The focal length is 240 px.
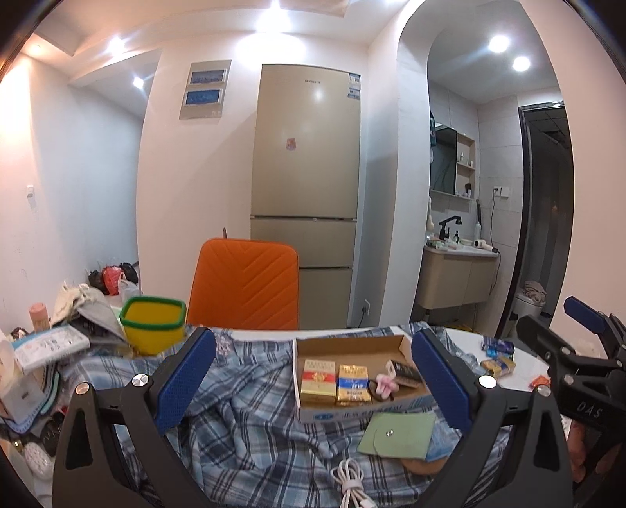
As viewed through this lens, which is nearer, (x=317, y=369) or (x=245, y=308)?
(x=317, y=369)

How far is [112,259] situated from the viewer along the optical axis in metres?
2.39

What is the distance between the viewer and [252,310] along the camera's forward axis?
0.73m

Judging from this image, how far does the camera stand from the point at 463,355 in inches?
16.09

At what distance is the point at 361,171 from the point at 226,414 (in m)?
1.67

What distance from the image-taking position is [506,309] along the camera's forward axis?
1.54m

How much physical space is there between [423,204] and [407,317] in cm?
72.5

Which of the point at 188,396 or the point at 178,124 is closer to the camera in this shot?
the point at 188,396

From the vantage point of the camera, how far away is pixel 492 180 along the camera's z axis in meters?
1.63

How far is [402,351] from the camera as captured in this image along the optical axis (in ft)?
1.52

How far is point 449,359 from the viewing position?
0.08 metres

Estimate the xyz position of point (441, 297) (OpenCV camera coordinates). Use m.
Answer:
(0.889, 0.249, 1.462)

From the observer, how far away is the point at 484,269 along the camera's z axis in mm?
1485

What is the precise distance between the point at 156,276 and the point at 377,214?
1632 mm

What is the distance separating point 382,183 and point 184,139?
1.36m

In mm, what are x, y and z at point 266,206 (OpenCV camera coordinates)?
(-206, -246, 1067)

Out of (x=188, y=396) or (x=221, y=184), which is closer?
(x=188, y=396)
